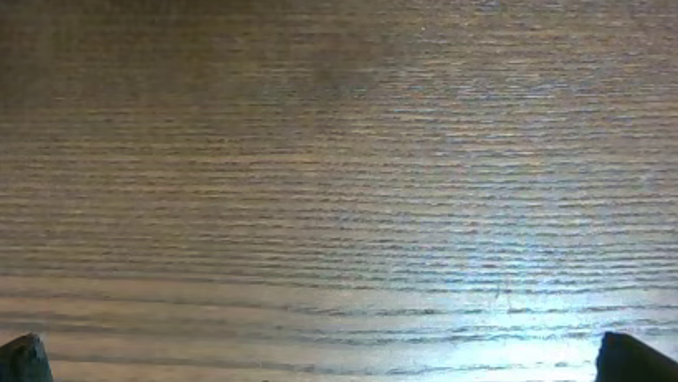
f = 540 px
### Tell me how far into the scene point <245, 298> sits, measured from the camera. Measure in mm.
164 mm.

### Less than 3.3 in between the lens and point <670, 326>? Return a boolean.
False

